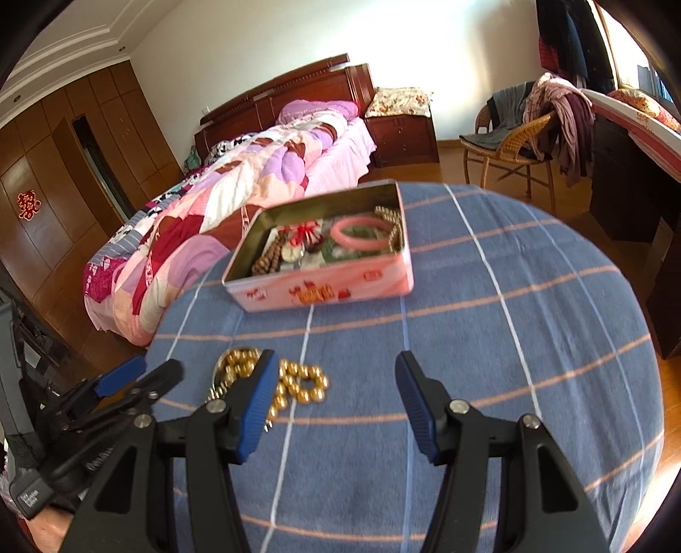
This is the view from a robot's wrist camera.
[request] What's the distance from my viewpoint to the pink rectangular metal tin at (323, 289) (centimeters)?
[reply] About 24.8 centimeters.
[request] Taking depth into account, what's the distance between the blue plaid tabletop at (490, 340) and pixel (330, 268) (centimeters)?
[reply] About 14.8 centimeters.
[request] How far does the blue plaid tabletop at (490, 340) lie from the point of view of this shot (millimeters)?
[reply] About 174 millimeters.
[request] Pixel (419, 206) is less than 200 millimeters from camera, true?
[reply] No.
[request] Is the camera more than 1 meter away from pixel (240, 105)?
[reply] Yes.
